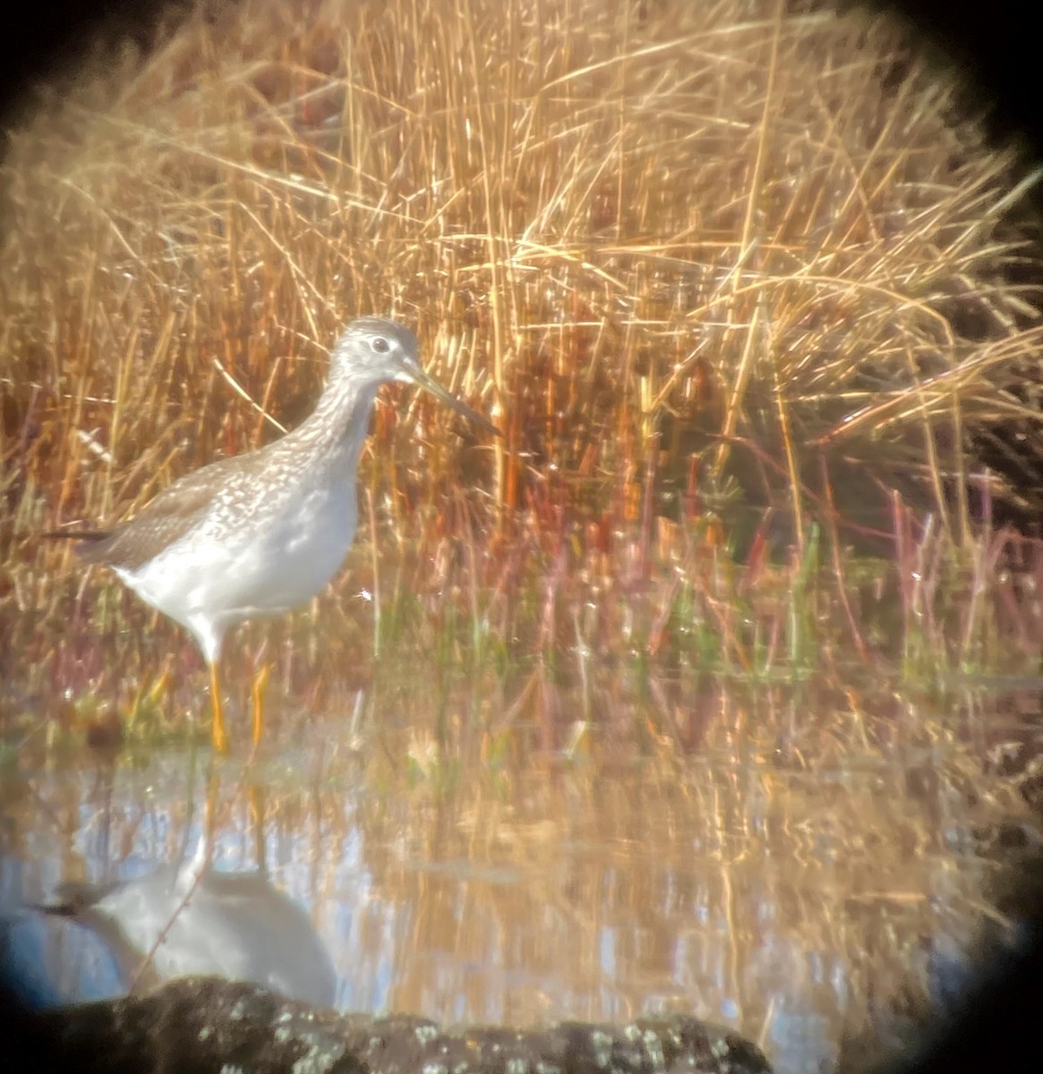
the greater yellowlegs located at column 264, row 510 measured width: 0.081 m
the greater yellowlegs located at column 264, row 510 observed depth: 1.018 m
